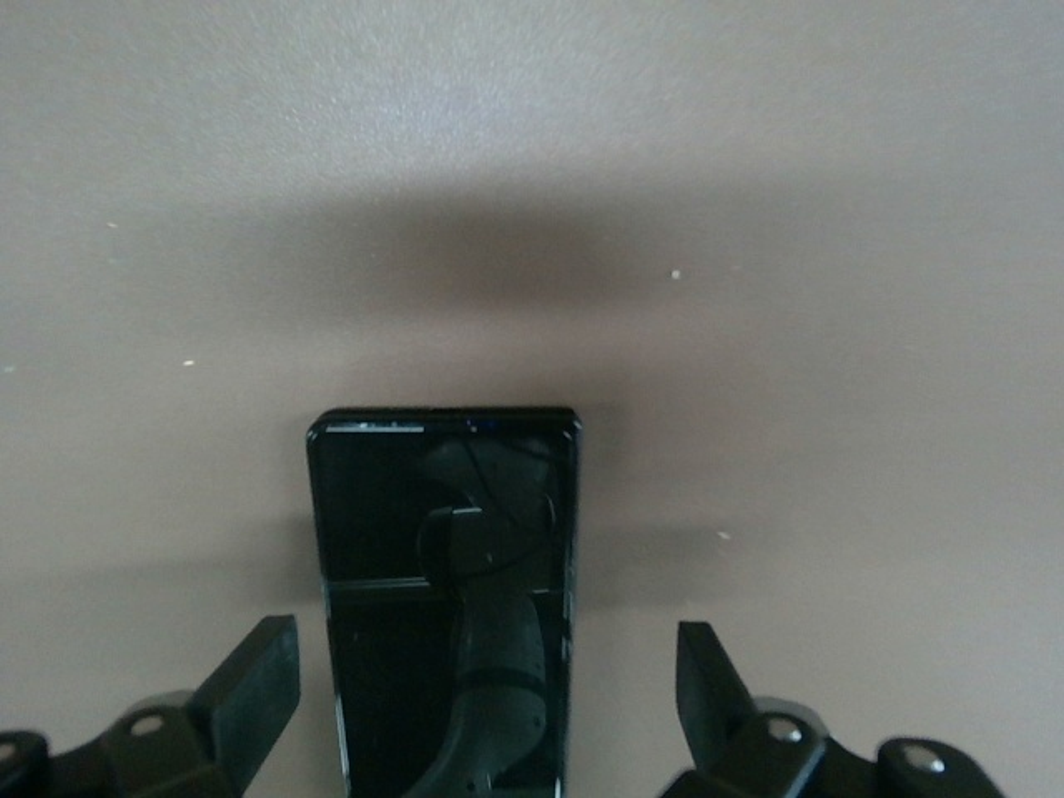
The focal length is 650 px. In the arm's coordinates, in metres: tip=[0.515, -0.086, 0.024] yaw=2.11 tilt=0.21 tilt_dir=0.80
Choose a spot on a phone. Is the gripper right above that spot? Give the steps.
Phone: pixel (446, 582)
Spot straight below the gripper: (493, 595)
Gap right in the picture ≈ -0.012 m
Gap up in the picture ≈ 0.005 m
Picture right, in the arm's axes = (cos(yaw), sin(yaw)) = (cos(2.11), sin(2.11)) = (-0.513, 0.858)
Picture up, in the arm's axes = (-sin(yaw), cos(yaw)) = (-0.858, -0.513)
Move = gap right × picture right + gap up × picture up = -0.012 × (-0.513, 0.858) + 0.005 × (-0.858, -0.513) = (0.002, -0.013) m
Goal = tip + move = (0.515, -0.086) + (0.002, -0.013) = (0.517, -0.099) m
Distance to move = √(0.002² + (-0.013)²) = 0.013 m
Lined up (within 0.02 m)? 0.013 < 0.02, so yes
